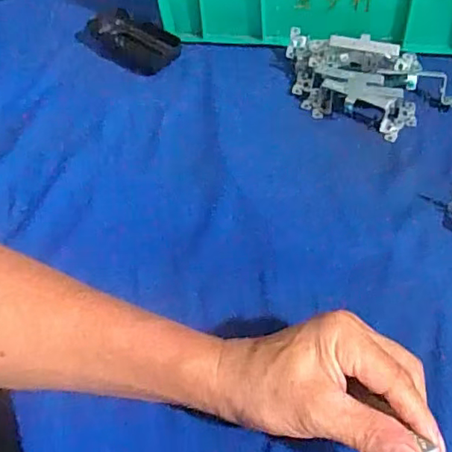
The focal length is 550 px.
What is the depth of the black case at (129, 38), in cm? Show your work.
Edge pixels: (88, 21), (172, 62)
Physical span ≈ 10.5 cm
Apparent span = √((172 − 88)² + (62 − 21)²) = 93 px
Distance = focal length × physical span / apparent span = 550 × 10.5 / 93 = 62.1 cm
